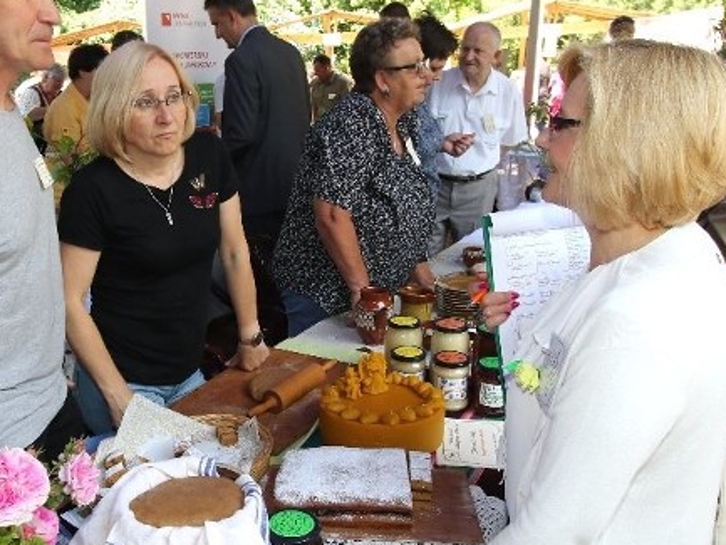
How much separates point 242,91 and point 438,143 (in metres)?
1.69

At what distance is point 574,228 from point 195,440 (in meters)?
1.09

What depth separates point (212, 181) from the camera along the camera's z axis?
7.99ft

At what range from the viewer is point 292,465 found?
1.61 m

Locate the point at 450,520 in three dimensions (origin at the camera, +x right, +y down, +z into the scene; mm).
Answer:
(170, 500, 1560)

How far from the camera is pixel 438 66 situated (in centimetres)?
597

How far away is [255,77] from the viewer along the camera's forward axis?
4847 mm

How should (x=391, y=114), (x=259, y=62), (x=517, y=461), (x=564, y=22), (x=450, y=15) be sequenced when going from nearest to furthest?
(x=517, y=461) → (x=391, y=114) → (x=259, y=62) → (x=564, y=22) → (x=450, y=15)

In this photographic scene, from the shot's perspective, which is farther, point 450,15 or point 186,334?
point 450,15

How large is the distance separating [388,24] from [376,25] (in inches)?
2.0

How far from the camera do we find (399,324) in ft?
7.48

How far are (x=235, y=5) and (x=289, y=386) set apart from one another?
12.2ft

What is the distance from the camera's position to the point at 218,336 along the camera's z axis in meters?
3.01

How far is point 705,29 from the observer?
47.9ft

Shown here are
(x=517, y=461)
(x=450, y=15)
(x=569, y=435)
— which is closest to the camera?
(x=569, y=435)

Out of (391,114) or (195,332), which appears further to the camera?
(391,114)

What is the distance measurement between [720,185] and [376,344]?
4.59 feet

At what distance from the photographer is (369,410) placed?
1.84 m

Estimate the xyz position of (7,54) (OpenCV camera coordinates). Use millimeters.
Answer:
(-700, -432, 1450)

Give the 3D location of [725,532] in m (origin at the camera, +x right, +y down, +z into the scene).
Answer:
(0.68, 0.50, 1.57)

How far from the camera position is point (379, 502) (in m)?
1.49

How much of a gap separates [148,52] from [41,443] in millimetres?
1156

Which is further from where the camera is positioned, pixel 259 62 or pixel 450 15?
pixel 450 15
